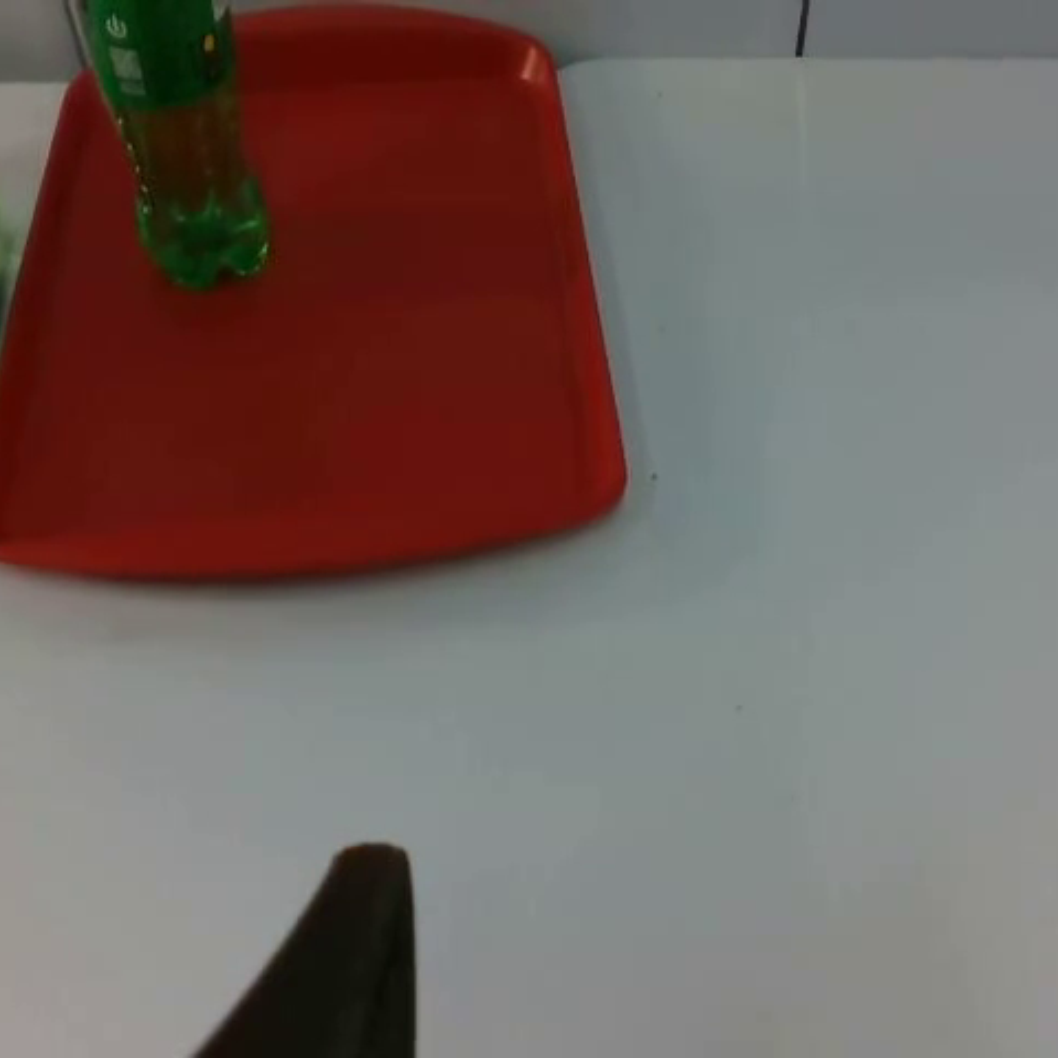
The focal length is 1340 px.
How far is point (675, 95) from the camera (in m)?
0.703
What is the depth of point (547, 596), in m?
0.491
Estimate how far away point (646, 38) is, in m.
0.720
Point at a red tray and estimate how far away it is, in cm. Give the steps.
Position in the image: (389, 402)
Opposite edges: (10, 333), (584, 251)
Size in pixels = √((584 - 10)² + (333 - 251)²) = 580 px
True size ≈ 25.5 cm
Distance from the camera = focal length · true size / size in pixels = 1340 · 25.5 / 580 = 58.9 cm
